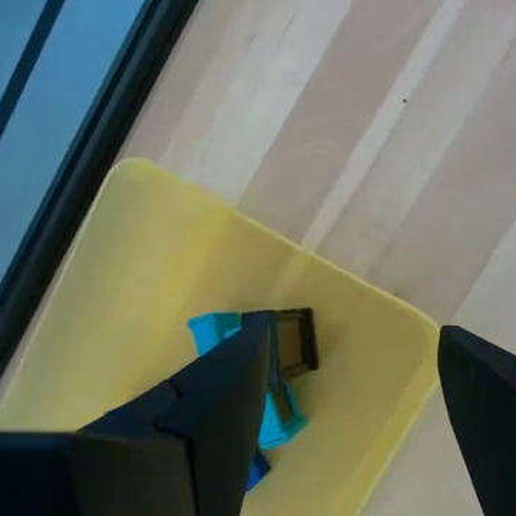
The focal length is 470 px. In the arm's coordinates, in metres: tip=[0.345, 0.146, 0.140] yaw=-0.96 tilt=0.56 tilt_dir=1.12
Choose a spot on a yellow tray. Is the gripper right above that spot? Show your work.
Yellow tray: at (172, 258)
Spot straight below the gripper: (409, 332)
Gap right in the image ~ -0.148 m
Gap up in the image ~ 0.046 m
Image right, in the arm's axes = (cos(yaw), sin(yaw)) = (cos(-0.96), sin(-0.96)) = (0.574, -0.819)
Image up, in the arm's axes = (-sin(yaw), cos(yaw)) = (0.819, 0.574)
Move = gap right * image right + gap up * image up = -0.148 * (0.574, -0.819) + 0.046 * (0.819, 0.574) = (-0.047, 0.148) m
New position = tip + move = (0.345, 0.146) + (-0.047, 0.148) = (0.298, 0.294) m
Distance to move = sqrt((-0.047)**2 + 0.148**2) = 0.155 m
Lined up (within 0.02 m)? 0.155 >= 0.02, so no
